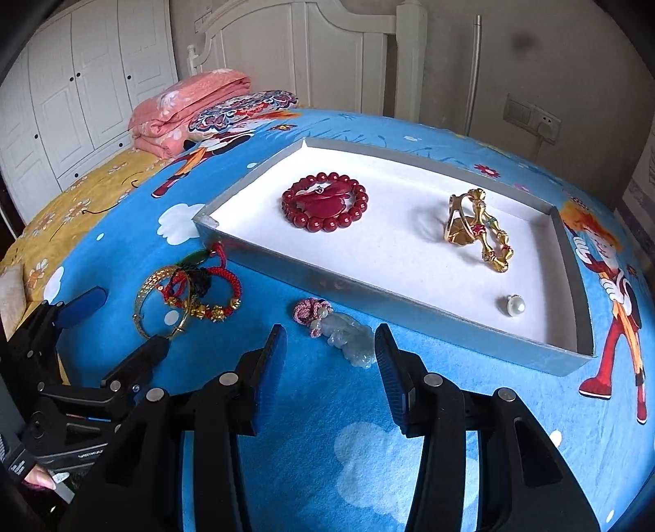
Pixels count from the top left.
Query: How much farther into the scene does the spot at (303,116) lie than the spot at (499,263)?
Result: 24.4 cm.
Query: What is the distance between the camera and the spot at (457,76)?
Result: 50.3 cm.
Query: Farther one, the spot at (326,196) or the spot at (293,433)?
Result: The spot at (326,196).
Query: Estimate depth: the spot at (230,368).
Result: 12.9 cm.
Query: Need depth of the spot at (303,121) from the camera.
Result: 38.4 cm.
Query: Please estimate how far the spot at (230,368) lies from the spot at (326,196).
Result: 13.6 cm.
Query: Quick check: how far is the spot at (293,433) from the spot at (303,116)?
Result: 46.9 cm.
